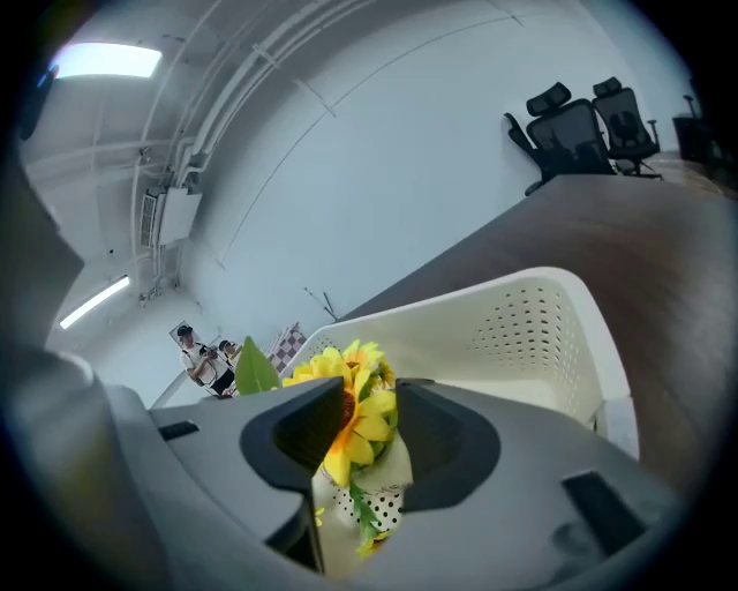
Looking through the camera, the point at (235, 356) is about 1.3 m away.
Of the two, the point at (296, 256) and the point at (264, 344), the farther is the point at (264, 344).
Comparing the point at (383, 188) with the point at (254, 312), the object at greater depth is the point at (254, 312).
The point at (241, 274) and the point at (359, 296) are 1.8 m apart.
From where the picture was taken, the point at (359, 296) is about 2.0 m away.
